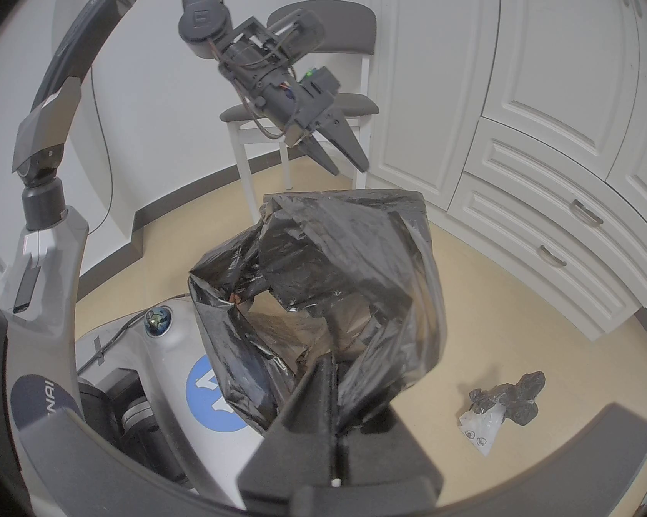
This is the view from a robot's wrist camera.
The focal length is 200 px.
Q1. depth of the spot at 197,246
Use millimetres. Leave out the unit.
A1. 722

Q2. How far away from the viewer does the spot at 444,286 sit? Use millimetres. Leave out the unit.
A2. 556

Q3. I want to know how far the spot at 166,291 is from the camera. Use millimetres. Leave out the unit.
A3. 581

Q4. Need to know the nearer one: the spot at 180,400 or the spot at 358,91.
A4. spot at 180,400

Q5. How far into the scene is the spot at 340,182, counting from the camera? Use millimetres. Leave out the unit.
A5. 997

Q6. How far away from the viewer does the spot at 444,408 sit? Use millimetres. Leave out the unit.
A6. 335

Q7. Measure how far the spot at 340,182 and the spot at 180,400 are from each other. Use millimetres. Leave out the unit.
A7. 1030

